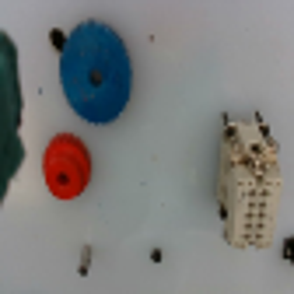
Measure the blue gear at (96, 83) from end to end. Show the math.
Physical size ~ 12.2 cm
Edge pixels: (96, 22), (96, 120)
Size in the image = 120 - 22 = 98 px
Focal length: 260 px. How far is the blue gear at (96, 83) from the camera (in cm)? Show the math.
Distance from the camera = focal length * physical size / size in the image = 260 * 12.2 / 98 = 32.4 cm
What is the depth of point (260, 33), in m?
0.288
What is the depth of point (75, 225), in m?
0.387
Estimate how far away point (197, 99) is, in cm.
31.7
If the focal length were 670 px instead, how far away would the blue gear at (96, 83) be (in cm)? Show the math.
Distance from the camera = focal length * physical size / size in the image = 670 * 12.2 / 98 = 83.4 cm
